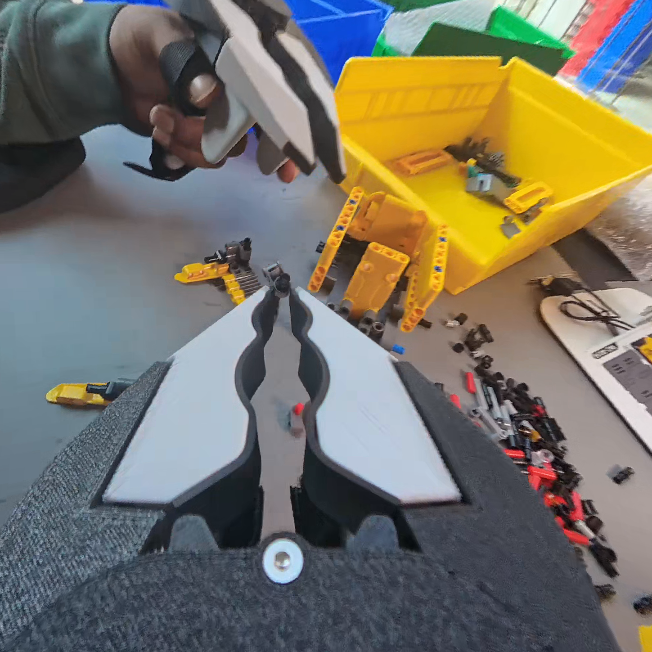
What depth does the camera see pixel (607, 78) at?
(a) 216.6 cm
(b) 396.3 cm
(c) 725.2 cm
(b) 396.3 cm
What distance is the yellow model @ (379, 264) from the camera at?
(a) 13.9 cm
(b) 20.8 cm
(b) 20.8 cm
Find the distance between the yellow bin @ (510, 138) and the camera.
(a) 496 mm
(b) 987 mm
(a) 496 mm
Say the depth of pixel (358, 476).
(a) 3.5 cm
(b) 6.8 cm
(b) 6.8 cm
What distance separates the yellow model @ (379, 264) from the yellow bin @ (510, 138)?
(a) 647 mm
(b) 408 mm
(b) 408 mm
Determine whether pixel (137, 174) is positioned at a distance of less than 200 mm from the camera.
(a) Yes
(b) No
(b) No
